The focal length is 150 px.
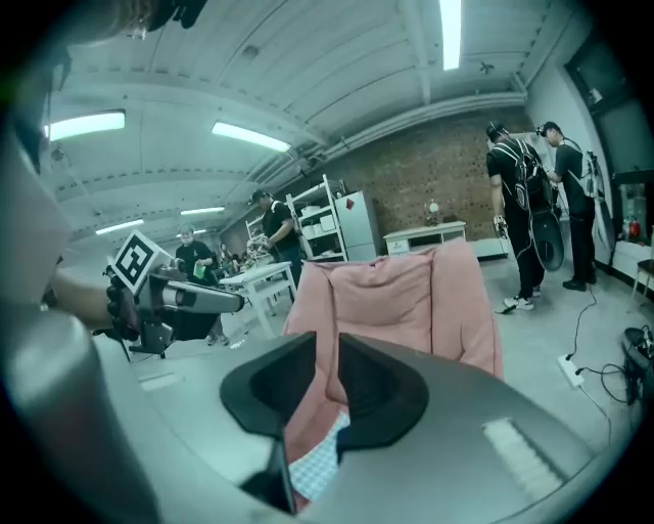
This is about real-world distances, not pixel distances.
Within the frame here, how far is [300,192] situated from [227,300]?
12.521ft

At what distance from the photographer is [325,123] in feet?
7.060

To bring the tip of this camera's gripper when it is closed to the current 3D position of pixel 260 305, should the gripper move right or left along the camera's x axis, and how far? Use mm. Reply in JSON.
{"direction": "left", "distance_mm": 682}

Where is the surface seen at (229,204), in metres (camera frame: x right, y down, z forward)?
(-3.385, -1.791, 4.435)

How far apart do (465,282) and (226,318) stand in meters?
3.252

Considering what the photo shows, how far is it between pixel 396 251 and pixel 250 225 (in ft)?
12.608

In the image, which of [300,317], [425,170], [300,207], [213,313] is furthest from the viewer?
[300,207]

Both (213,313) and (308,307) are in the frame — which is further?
(308,307)

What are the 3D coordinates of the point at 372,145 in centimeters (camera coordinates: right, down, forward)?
(76.7, -209.2, 245.9)

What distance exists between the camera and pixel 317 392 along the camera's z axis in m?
0.403

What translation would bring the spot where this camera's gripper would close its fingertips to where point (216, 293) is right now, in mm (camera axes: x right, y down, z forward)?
(-140, -8, 62)

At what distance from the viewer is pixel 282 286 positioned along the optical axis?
166.4 centimetres

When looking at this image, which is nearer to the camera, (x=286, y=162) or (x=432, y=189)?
(x=432, y=189)

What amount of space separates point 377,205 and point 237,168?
10.011 feet

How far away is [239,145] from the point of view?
2.087 metres

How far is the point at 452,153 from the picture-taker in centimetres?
182.1

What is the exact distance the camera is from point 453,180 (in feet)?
6.418

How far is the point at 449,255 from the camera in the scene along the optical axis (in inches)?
15.76

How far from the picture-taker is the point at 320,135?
7.712ft

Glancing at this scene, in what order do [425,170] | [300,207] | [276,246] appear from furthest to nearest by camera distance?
1. [300,207]
2. [425,170]
3. [276,246]

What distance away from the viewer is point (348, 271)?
56.0cm

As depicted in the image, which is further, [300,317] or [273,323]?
[273,323]

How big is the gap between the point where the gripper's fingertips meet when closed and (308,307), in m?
0.451

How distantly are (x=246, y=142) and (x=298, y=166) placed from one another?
1.065 m

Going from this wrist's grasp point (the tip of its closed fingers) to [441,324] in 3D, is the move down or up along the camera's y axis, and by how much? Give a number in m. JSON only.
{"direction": "down", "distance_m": 0.135}

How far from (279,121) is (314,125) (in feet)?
2.439

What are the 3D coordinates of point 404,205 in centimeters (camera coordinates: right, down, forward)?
(128.8, -93.5, 250.5)
